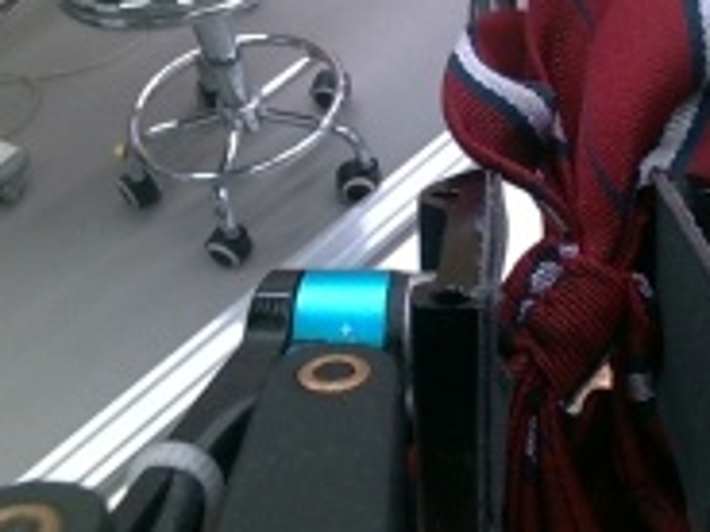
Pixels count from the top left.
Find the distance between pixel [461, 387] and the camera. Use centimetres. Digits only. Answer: 8.0
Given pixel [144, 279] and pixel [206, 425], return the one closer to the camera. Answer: pixel [206, 425]
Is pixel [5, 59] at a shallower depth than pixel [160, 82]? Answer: no
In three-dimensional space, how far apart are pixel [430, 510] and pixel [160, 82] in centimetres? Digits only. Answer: 134.4
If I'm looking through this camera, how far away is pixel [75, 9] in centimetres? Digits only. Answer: 99.5
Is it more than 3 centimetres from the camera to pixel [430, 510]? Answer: yes
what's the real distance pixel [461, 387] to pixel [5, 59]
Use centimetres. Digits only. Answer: 178.1
